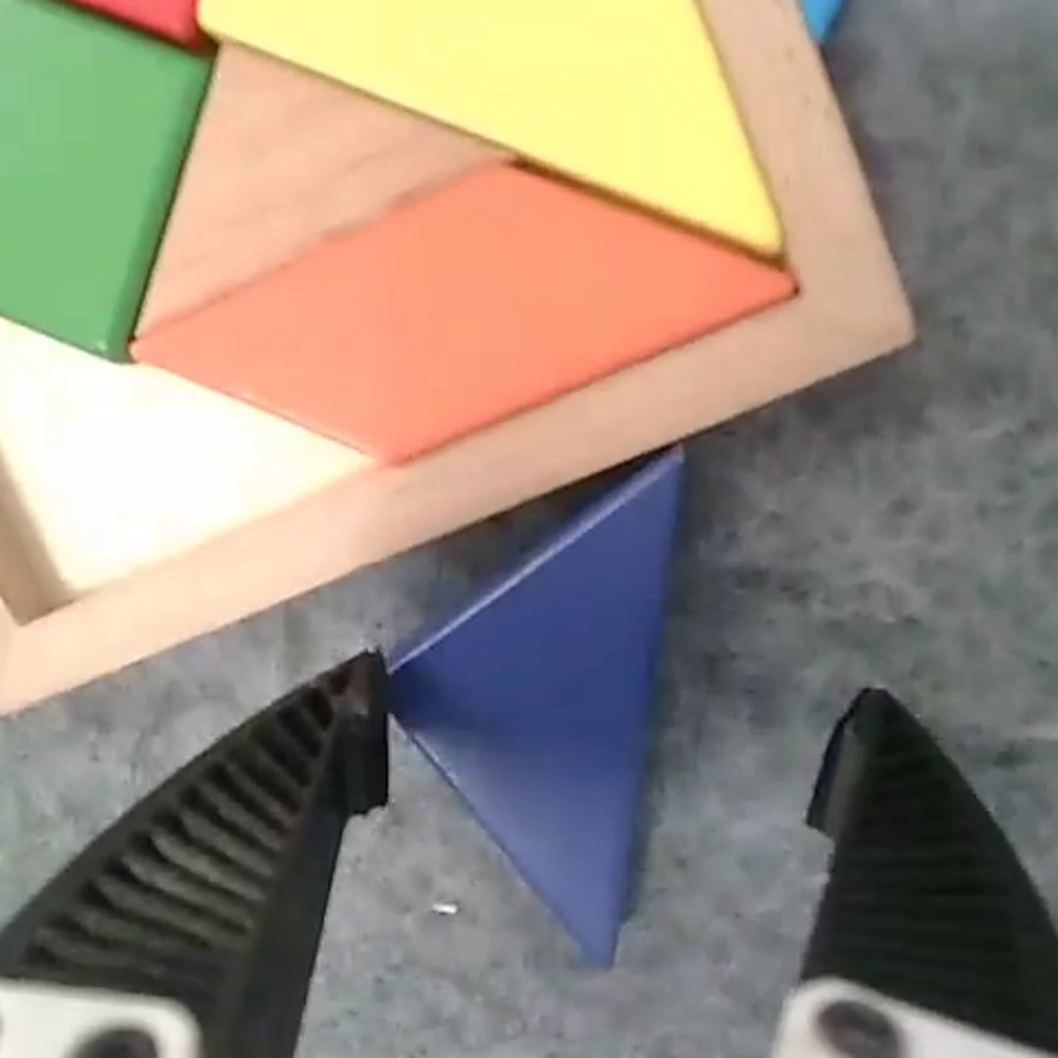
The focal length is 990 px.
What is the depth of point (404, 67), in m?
0.106
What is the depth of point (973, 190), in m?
0.109
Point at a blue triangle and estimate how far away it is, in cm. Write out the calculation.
Pixel: (523, 695)
Opposite edges: (391, 674), (649, 707)
Size in pixels = sqrt((649 - 391)^2 + (707 - 674)^2) = 260 px
Actual size: about 3.0 cm
Distance = focal length * actual size / size in pixels = 990 * 3.0 / 260 = 11.4 cm
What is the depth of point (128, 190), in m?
0.111
